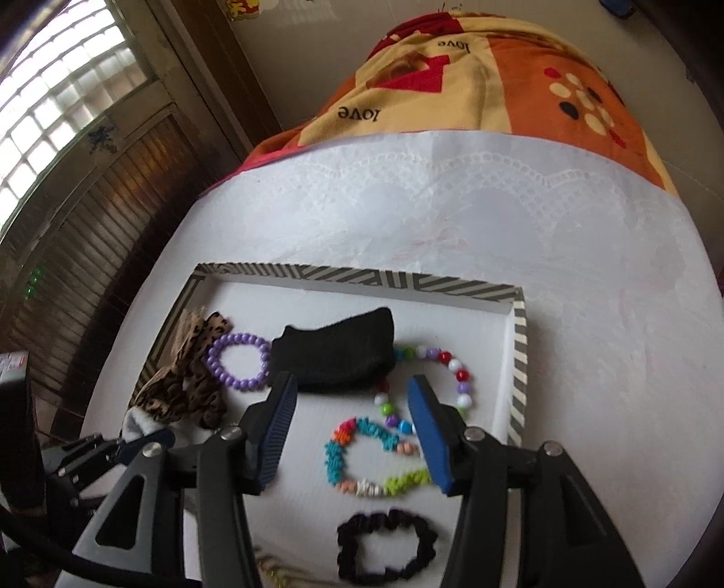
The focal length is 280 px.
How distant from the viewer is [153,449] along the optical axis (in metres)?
0.06

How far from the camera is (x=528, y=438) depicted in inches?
5.75

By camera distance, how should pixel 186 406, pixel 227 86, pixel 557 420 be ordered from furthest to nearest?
pixel 227 86 → pixel 186 406 → pixel 557 420

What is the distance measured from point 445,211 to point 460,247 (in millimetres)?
37

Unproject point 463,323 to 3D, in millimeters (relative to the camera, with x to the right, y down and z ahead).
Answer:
(88, 11, 203)

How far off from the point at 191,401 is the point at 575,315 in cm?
34.0

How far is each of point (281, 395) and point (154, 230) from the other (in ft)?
1.86

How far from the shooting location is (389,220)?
0.24 m

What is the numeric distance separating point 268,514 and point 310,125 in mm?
428

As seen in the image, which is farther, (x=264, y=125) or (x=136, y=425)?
(x=264, y=125)

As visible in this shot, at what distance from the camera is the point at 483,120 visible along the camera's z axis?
0.22 metres

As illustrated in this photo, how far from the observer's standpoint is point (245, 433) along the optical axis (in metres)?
0.08

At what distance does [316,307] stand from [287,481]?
15.2 centimetres

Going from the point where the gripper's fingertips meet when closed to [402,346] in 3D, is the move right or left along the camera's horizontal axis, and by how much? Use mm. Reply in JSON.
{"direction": "right", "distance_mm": 38}

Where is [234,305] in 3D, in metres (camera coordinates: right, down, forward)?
(-0.126, -0.004, 0.282)

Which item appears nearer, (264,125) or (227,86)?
(227,86)

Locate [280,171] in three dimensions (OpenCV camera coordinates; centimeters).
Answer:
(-8.9, -17.6, 31.6)

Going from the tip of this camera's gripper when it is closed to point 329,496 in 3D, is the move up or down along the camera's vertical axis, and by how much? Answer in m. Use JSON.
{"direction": "down", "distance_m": 0.096}

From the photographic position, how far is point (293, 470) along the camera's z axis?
17.9 centimetres

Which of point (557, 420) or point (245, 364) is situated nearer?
point (557, 420)

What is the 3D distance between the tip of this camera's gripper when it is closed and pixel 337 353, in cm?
5.6

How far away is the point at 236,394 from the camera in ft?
0.74

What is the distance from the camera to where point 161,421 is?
18.8 cm

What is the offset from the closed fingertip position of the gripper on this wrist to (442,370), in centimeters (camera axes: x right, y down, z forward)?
(6.6, 0.8, 6.1)

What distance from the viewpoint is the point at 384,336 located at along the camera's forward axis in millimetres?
171

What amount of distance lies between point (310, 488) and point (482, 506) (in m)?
0.16

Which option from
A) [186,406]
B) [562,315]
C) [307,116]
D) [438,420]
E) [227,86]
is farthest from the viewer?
[307,116]
